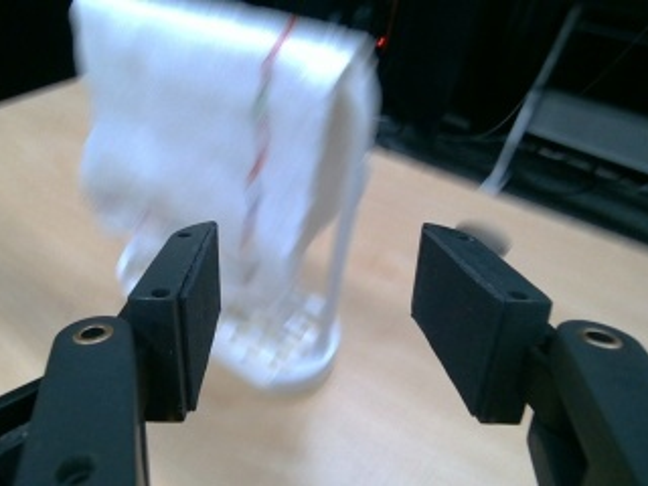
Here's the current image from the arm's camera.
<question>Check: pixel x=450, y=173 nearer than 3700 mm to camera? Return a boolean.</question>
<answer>true</answer>
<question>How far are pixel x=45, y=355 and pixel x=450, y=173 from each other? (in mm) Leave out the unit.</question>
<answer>1666</answer>
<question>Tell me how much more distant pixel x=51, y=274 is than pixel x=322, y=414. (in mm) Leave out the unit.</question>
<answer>52</answer>
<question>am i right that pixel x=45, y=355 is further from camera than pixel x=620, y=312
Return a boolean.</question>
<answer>false</answer>
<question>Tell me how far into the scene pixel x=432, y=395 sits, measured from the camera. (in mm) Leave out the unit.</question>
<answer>282</answer>
